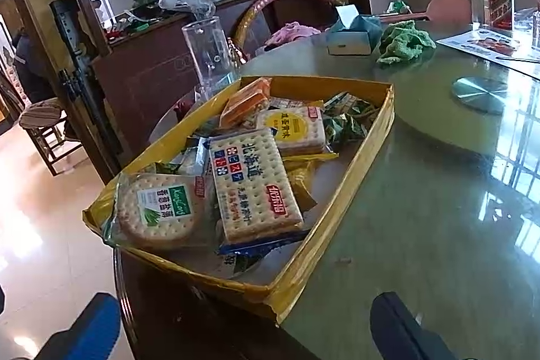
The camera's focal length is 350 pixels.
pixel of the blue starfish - not visible
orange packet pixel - <244, 103>
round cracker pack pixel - <157, 208>
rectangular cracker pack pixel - <255, 183>
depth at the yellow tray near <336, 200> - 250 mm
